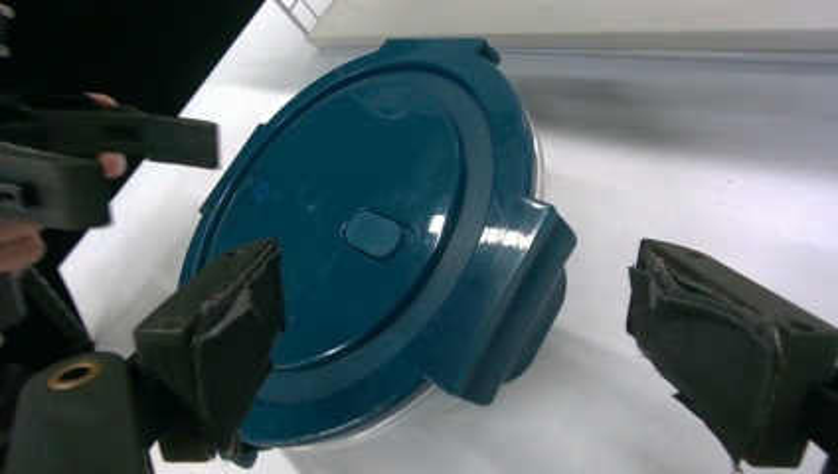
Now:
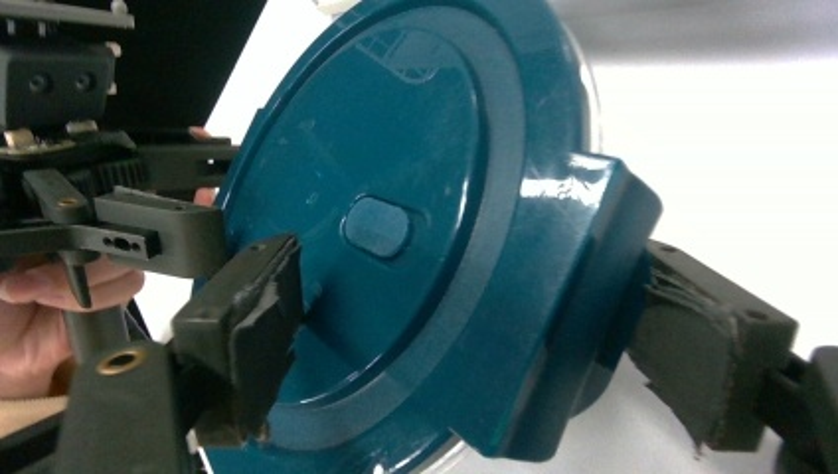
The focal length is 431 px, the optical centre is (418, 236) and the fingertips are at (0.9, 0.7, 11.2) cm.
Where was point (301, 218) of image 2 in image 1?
[302, 222]
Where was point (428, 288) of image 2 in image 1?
[411, 281]
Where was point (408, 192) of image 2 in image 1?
[401, 210]
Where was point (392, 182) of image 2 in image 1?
[388, 201]
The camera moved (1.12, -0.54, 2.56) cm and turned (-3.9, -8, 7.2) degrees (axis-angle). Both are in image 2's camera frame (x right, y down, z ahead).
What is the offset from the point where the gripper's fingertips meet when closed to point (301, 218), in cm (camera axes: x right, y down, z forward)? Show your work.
Match in image 1: (302, 222)
Lens distortion: small
Without the rotation = (302, 222) rotated by (3.9, 8, -7.2) degrees = (362, 204)
Shift in x = 362 - 301 = 61 px
Pixels from centre = 362 - 418 = -56 px
Depth = (focal length * move right - pixels from centre * move ahead) / shift = (431 * 1.12 - (-56) * 2.56) / 61 = (482.72 - (-143.36)) / 61 = 626.08 / 61 = 10.3 cm
Right of the camera = (x - centre x) * depth / focal length = (301 - 418) * 10.3 / 431 = -2.8 cm
Down from the camera = (y - centre y) * depth / focal length = (218 - 236) * 10.3 / 431 = -0.4 cm
From the fingertips = (right, down, depth) - fingertips = (-2.8, -0.4, 10.3) - (0.9, 0.7, 11.2) = (-3.7, -1.1, -0.9) cm
Would closing now pinch that exact spot? maybe
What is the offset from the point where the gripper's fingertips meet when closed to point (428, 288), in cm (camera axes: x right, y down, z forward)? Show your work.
Match in image 1: (411, 281)
Lens distortion: small
Without the rotation = (411, 281) rotated by (3.9, 8, -7.2) degrees = (475, 249)
Shift in x = 475 - 428 = 47 px
Pixels from centre = 475 - 418 = 57 px
Depth = (focal length * move right - pixels from centre * move ahead) / shift = (431 * 1.12 - 57 * 2.56) / 47 = (482.72 - 145.92) / 47 = 336.8 / 47 = 7.2 cm
Right of the camera = (x - centre x) * depth / focal length = (428 - 418) * 7.2 / 431 = 0.2 cm
Down from the camera = (y - centre y) * depth / focal length = (288 - 236) * 7.2 / 431 = 0.9 cm
From the fingertips = (right, down, depth) - fingertips = (0.2, 0.9, 7.2) - (0.9, 0.7, 11.2) = (-0.7, 0.2, -4.0) cm
Would closing now pinch that exact spot? maybe
